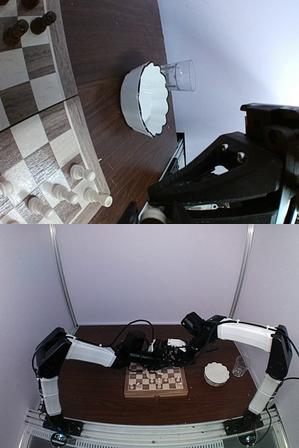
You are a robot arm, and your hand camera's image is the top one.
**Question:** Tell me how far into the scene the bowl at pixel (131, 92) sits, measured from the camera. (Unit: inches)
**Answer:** Around 10.7in.

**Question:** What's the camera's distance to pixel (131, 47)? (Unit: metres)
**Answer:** Around 0.331m.

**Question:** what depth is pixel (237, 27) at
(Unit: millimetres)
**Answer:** Around 456mm.

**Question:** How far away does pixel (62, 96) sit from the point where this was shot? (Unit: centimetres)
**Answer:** Around 16.0cm.

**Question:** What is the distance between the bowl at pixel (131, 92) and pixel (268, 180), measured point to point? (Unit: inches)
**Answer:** Around 9.0in.

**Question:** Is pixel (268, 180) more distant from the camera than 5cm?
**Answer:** Yes.

